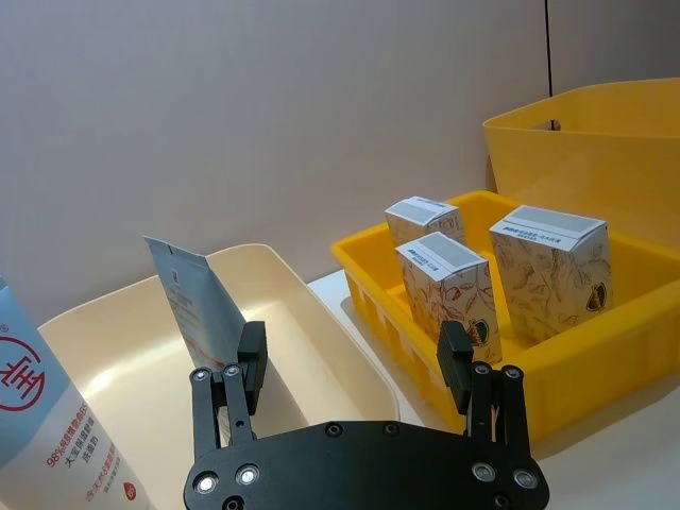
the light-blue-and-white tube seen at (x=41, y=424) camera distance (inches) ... 7.9
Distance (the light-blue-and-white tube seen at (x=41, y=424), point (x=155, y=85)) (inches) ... 12.2
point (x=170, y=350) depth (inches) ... 17.3
